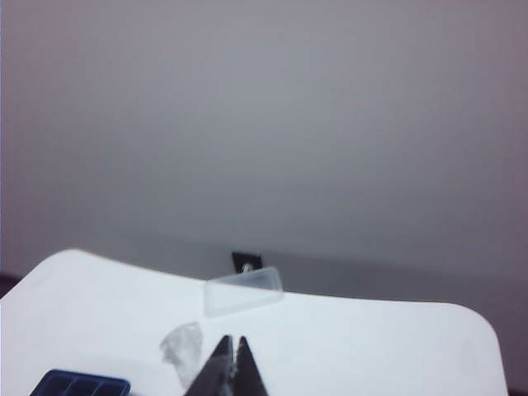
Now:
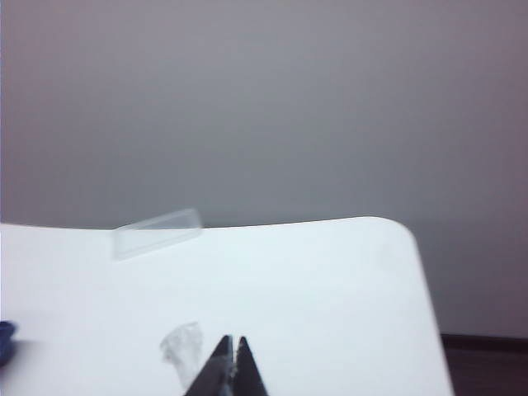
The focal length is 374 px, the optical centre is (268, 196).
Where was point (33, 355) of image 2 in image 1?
out of view
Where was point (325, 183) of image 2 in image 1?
[402, 235]
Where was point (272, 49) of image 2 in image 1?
[361, 112]
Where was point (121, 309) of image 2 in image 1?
hidden
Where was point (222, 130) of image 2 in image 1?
[303, 179]
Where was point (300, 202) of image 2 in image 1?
[374, 250]
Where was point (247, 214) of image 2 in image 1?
[318, 254]
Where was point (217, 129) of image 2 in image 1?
[298, 178]
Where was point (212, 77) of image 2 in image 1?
[299, 133]
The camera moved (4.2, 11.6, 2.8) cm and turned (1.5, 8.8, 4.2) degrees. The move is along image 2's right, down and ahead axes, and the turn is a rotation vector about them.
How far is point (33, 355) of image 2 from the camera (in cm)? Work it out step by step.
Match in image 1: out of view, so can't triangulate
Estimated depth ≈ 37.8 cm
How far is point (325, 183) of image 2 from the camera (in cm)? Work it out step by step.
Match in image 1: (402, 235)
Lens distortion: small
Without the rotation = (402, 235) rotated by (-1.5, -8.8, -4.2) degrees = (343, 236)
Parallax in y = 236 - 183 = 53 px
Pixels from centre = 236 - 196 = 40 px
Depth = (focal length · move down - pixels from centre · move ahead) / parallax = (374 · 11.6 - 40 · 2.8) / 53 = (4338.4 - 112) / 53 = 4226.4 / 53 = 79.7 cm
